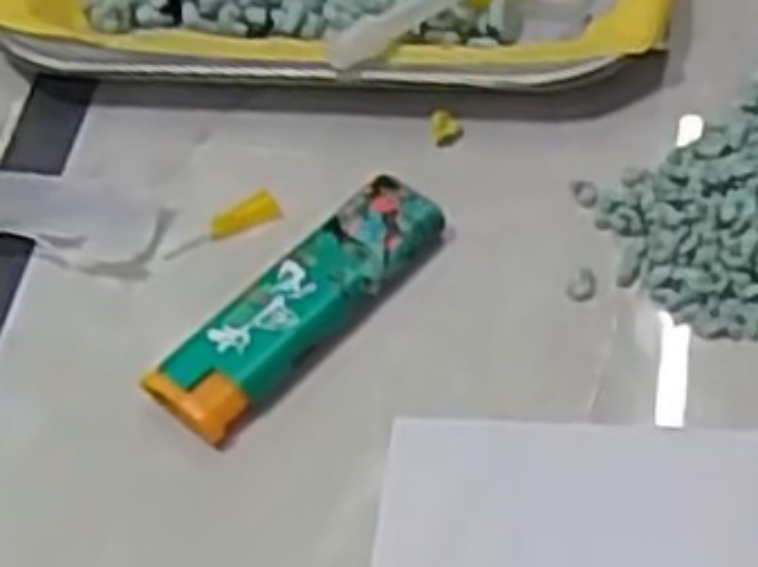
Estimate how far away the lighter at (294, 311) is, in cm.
37.8
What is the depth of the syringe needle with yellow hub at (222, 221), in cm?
39.0
